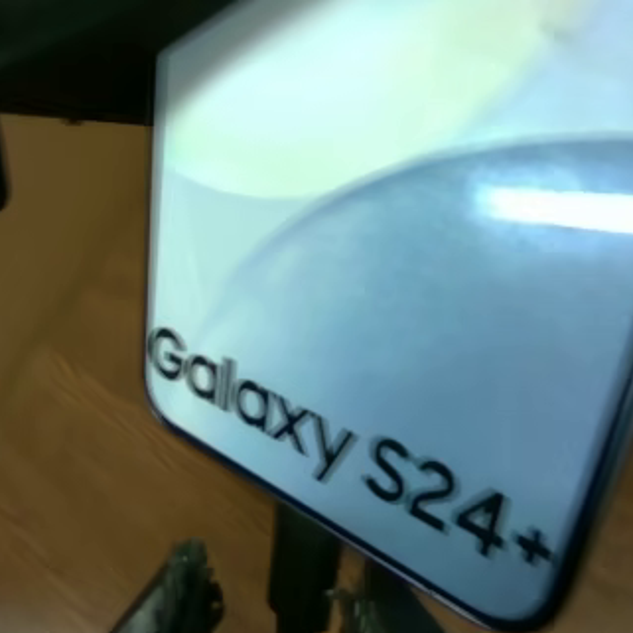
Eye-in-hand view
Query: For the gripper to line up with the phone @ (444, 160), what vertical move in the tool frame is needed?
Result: up: 62 millimeters
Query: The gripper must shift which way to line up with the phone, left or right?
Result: right
